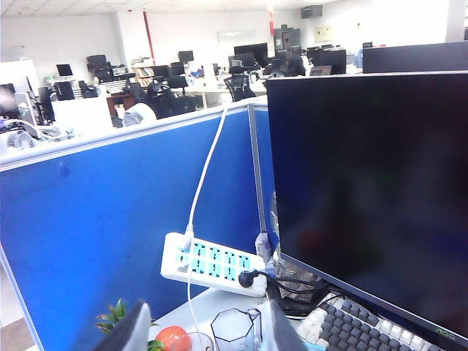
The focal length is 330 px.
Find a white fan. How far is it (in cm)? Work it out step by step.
Position in the image: (139, 113)
Endpoints: (124, 116), (152, 111)
Size in the image = √((152 - 124)² + (116 - 111)²) = 28 px
True size ≈ 21.8 cm
Distance from the camera = focal length · true size / size in the image = 330 · 21.8 / 28 = 256.9 cm
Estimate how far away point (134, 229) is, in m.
0.72
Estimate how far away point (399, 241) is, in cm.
47.6
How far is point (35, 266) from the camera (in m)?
0.61
